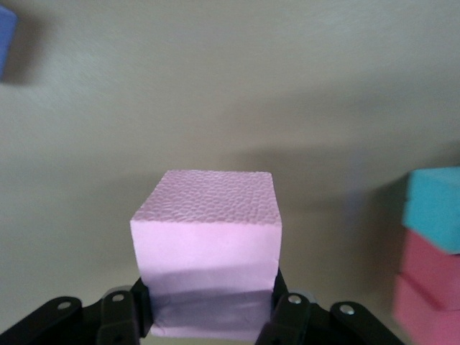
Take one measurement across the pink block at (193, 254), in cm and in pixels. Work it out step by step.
Physical size: about 5.9 cm
Opposite edges: (135, 252), (278, 257)
Size in the image = sqrt((278 - 135)^2 + (257 - 252)^2) = 143 px
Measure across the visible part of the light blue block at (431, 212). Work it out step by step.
Physical size: about 7.1 cm
Opposite edges: (431, 169), (431, 242)
Size in the image = 242 - 169 = 73 px
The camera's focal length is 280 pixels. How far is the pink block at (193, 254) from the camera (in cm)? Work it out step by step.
Distance from the camera = focal length * physical size / size in the image = 280 * 5.9 / 143 = 11.6 cm
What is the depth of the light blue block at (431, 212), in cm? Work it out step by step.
Distance from the camera = focal length * physical size / size in the image = 280 * 7.1 / 73 = 27.2 cm
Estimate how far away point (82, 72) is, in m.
0.235
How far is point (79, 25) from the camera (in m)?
0.224
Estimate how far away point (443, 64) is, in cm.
24.8
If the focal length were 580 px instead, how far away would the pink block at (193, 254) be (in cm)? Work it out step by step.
Distance from the camera = focal length * physical size / size in the image = 580 * 5.9 / 143 = 23.9 cm
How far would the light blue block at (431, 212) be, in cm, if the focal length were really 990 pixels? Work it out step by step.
Distance from the camera = focal length * physical size / size in the image = 990 * 7.1 / 73 = 96.3 cm
